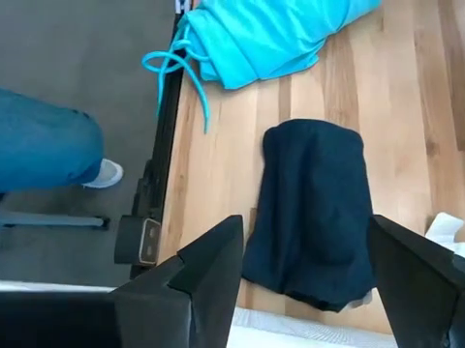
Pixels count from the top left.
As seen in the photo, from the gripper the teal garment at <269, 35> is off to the left.
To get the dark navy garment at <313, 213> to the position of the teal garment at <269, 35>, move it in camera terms 4.5 centimeters to the left, 21.0 centimeters up and 6.7 centimeters forward.
